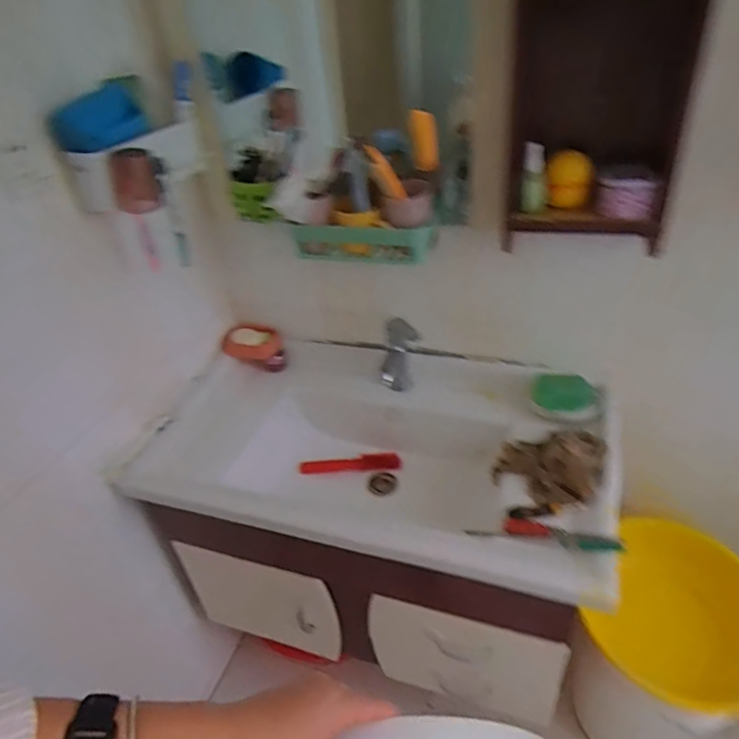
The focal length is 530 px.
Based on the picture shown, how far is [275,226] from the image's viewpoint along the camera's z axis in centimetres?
102.1

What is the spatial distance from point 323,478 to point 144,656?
0.551m

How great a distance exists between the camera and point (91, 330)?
0.870m

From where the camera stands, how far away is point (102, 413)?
91.7 cm

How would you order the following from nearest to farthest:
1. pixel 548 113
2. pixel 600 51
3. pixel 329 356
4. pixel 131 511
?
pixel 600 51, pixel 548 113, pixel 131 511, pixel 329 356

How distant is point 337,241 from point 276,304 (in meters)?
0.328

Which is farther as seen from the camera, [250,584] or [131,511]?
[250,584]

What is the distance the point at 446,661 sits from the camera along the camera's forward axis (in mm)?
1023

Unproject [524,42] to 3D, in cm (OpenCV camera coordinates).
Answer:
(24.7, -52.1, 84.1)

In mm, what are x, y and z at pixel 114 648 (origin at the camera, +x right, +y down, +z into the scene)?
(-525, 574, 1084)

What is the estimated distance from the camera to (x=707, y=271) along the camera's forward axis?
2.883 ft

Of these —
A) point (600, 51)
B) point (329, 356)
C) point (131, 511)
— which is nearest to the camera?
point (600, 51)

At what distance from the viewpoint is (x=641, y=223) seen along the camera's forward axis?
0.740 m

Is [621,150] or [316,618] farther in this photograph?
[316,618]

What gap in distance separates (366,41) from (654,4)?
1692 mm

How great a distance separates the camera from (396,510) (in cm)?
106.2

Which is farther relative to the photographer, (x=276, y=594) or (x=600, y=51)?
(x=276, y=594)

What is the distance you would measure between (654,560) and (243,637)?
91.0 centimetres

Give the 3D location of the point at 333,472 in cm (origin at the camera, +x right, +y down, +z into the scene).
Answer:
(-7.5, 21.1, 108.5)

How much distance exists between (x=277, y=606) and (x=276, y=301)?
67.0 cm

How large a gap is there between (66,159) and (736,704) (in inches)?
55.90

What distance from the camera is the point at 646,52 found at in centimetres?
73.6

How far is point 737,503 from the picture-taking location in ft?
3.493
